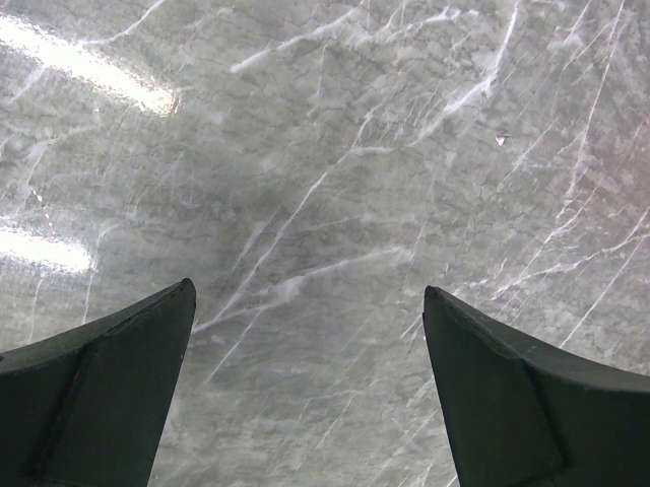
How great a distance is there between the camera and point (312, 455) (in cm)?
29.2

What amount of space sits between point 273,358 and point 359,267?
83 millimetres

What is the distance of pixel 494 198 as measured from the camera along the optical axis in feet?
0.99

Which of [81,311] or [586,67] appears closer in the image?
[81,311]

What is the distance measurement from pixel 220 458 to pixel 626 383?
262mm

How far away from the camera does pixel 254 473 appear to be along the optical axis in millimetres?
277

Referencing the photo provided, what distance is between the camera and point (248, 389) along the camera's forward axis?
0.26 meters

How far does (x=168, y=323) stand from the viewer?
4.92 inches

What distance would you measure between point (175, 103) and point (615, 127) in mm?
352

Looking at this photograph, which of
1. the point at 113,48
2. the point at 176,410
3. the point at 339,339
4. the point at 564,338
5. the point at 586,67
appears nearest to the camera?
the point at 113,48

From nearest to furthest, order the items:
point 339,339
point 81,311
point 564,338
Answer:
1. point 81,311
2. point 339,339
3. point 564,338

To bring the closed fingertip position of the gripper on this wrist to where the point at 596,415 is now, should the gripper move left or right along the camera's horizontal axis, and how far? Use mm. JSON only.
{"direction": "right", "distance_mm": 44}

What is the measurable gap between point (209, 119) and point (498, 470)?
0.20 meters

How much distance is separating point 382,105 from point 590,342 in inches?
12.97

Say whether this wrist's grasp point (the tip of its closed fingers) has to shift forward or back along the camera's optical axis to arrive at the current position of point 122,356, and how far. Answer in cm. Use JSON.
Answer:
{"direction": "back", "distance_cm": 5.2}

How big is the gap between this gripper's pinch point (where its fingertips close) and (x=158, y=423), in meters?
0.06

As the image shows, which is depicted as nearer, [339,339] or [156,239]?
[156,239]

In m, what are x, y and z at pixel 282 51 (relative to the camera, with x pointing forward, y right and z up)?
(0.218, -0.022, 0.108)

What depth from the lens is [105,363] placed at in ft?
0.29

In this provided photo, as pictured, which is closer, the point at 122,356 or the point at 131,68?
the point at 122,356

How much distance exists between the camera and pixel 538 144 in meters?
0.30

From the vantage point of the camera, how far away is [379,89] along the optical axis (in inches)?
9.64

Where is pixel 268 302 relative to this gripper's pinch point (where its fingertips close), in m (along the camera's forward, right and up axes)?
(0.101, -0.029, -0.018)

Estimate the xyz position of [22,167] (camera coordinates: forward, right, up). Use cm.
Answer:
(18.6, -14.2, 3.7)

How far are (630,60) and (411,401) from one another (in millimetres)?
330

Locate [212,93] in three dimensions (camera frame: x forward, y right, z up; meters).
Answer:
(0.210, -0.059, 0.081)

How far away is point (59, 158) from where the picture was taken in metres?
0.19
